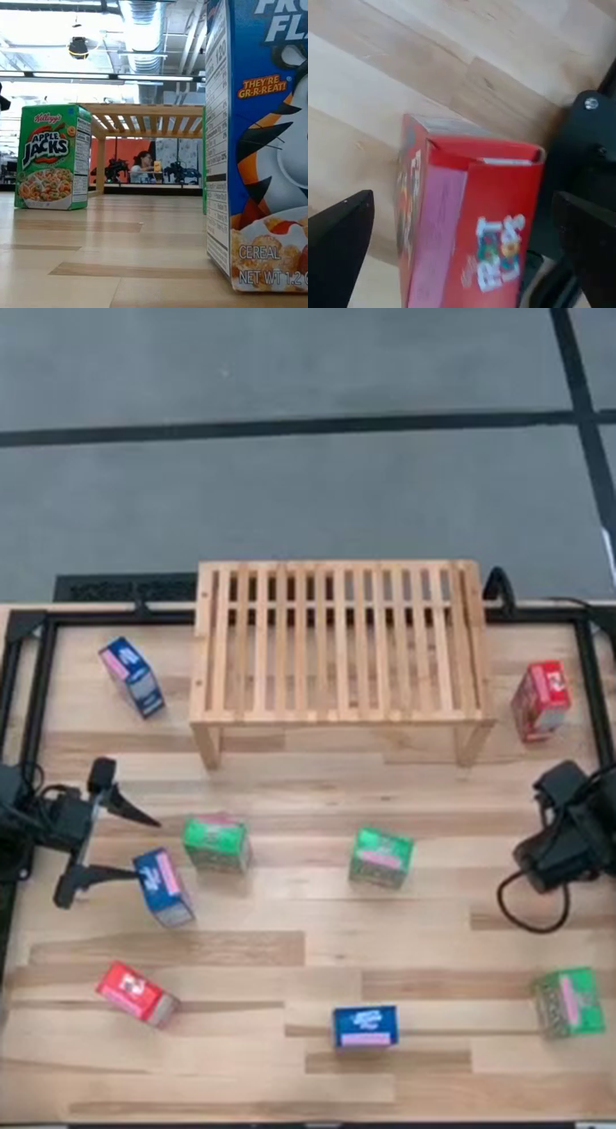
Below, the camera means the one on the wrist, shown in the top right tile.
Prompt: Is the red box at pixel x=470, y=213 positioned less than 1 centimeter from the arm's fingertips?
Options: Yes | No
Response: No

